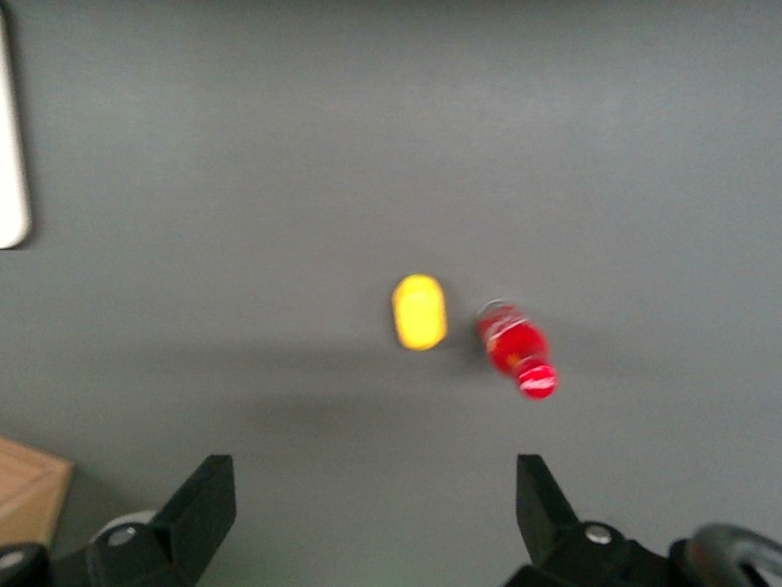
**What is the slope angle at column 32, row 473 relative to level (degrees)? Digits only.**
79

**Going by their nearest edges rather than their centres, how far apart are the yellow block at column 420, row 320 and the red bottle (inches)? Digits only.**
1.1

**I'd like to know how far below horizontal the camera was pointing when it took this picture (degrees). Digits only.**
79

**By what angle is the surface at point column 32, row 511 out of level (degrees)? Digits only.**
83

